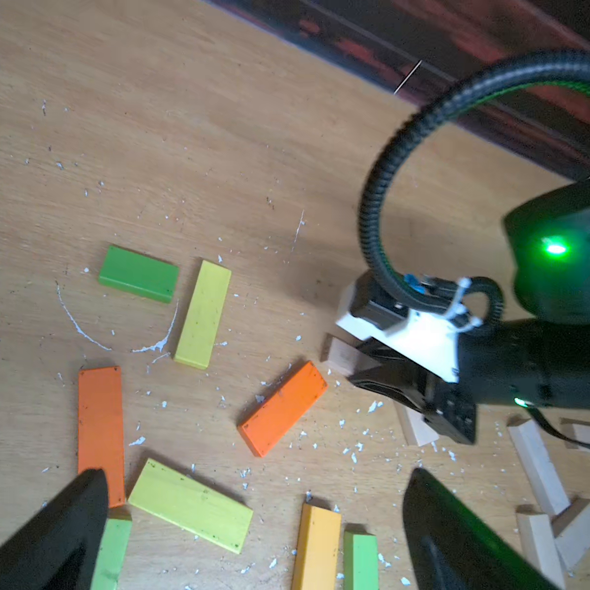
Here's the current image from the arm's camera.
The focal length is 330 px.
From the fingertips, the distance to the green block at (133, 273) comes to 21.5 cm.
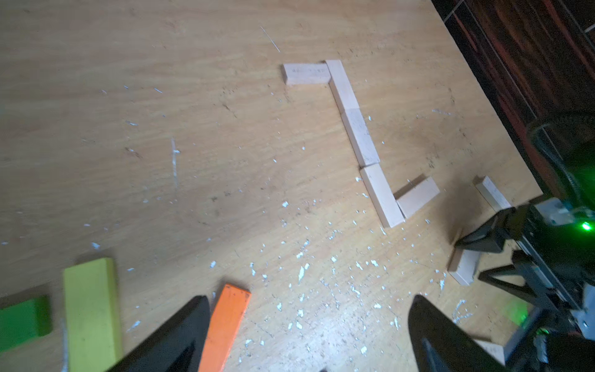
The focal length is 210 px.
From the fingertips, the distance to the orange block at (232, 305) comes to 14.7 cm.
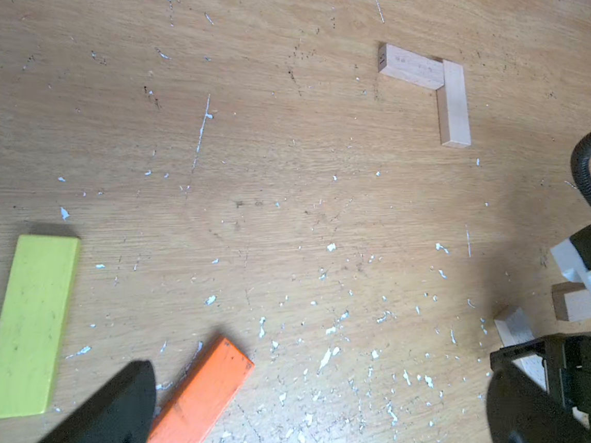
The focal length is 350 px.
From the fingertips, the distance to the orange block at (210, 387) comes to 16.4 cm.
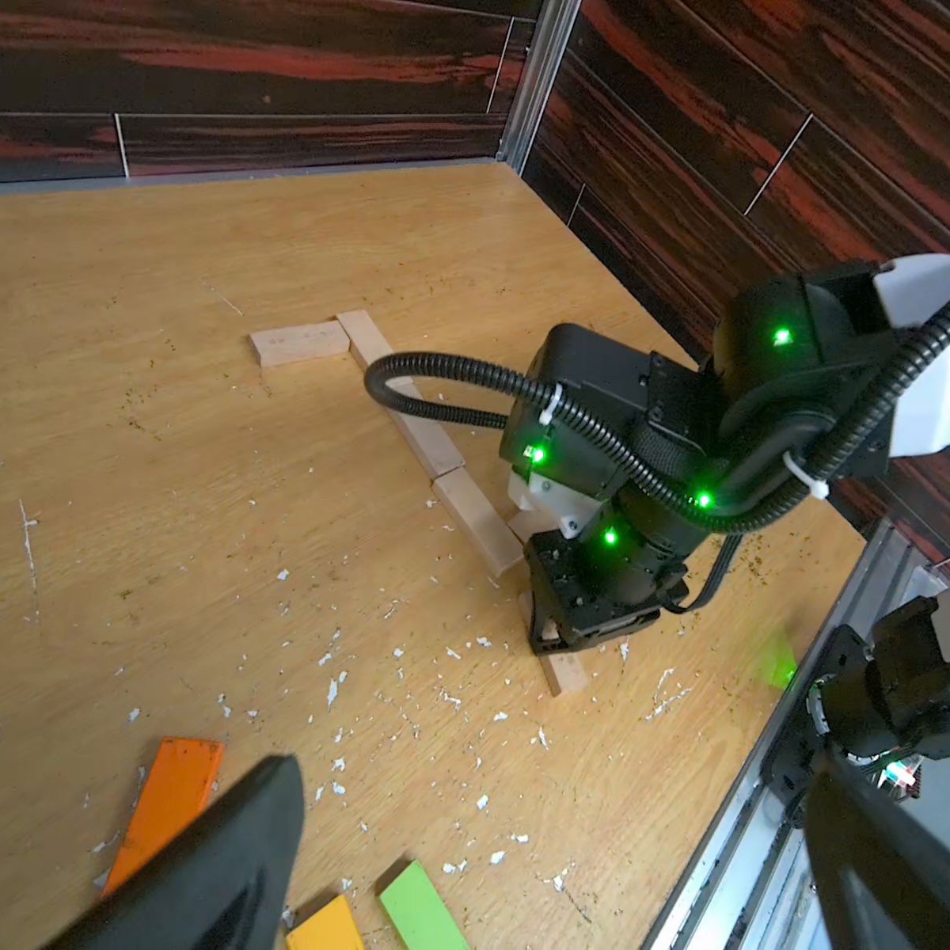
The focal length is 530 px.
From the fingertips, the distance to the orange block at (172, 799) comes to 27.3 cm.
